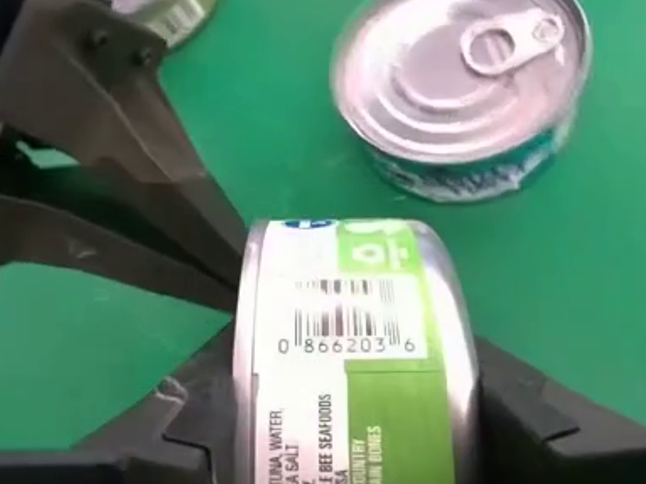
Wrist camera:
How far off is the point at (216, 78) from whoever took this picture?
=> 27.0 cm
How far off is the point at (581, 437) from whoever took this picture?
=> 6.2 cm
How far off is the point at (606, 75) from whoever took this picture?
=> 20.4 cm
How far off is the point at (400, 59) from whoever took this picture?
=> 19.9 cm
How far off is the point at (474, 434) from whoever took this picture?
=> 7.6 cm
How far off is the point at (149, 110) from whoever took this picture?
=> 12.9 cm
